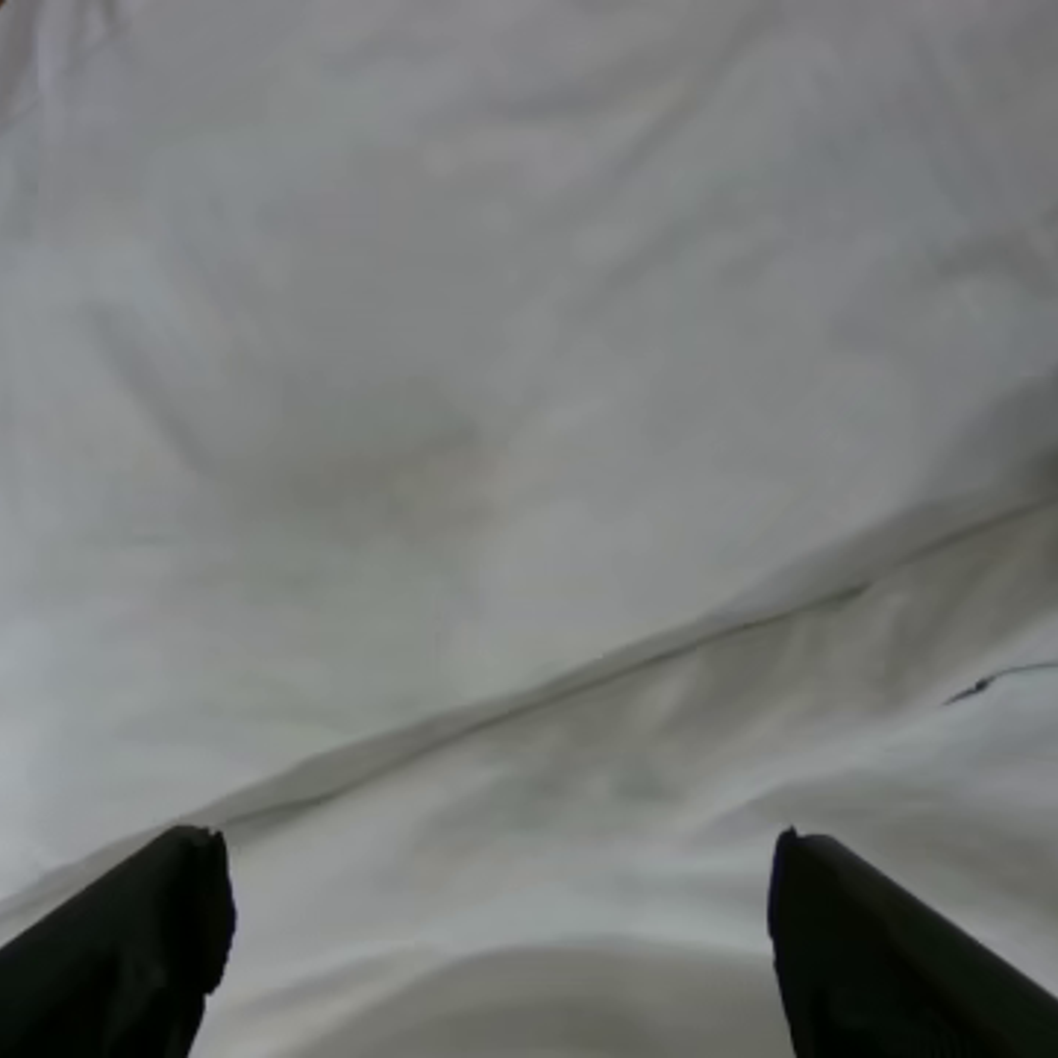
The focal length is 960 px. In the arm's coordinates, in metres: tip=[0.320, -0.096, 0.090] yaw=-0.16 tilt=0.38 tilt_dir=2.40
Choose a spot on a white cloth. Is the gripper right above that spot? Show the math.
White cloth: pixel (380, 351)
Spot straight below the gripper: (664, 595)
Error right in the picture ≈ -0.060 m
Error up in the picture ≈ 0.047 m
Picture right, in the arm's axes = (cos(yaw), sin(yaw)) = (cos(-0.16), sin(-0.16)) = (0.987, -0.159)
Picture up, in the arm's axes = (-sin(yaw), cos(yaw)) = (0.159, 0.987)
Move = error right · picture right + error up · picture up = -0.060 · (0.987, -0.159) + 0.047 · (0.159, 0.987) = (-0.052, 0.056) m
New position = tip + move = (0.320, -0.096) + (-0.052, 0.056) = (0.268, -0.040) m
Distance to move = √((-0.052)² + 0.056²) = 0.076 m
Lined up (within 0.02 m)? 0.076 ≥ 0.02, so no
